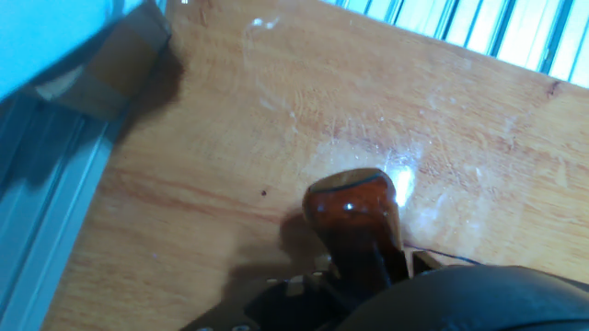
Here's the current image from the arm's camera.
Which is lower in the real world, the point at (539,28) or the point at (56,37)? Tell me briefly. The point at (539,28) is lower.
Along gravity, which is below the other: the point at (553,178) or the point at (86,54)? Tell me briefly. It's the point at (553,178).
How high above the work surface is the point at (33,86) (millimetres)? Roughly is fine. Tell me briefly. It's 134 millimetres up.
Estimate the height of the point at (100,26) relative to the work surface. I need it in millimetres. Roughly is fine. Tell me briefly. Its height is 158 millimetres.
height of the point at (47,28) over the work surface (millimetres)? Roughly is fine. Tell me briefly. It's 152 millimetres up.
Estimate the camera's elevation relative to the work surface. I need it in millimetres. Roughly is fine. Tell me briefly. The camera is at 352 millimetres.
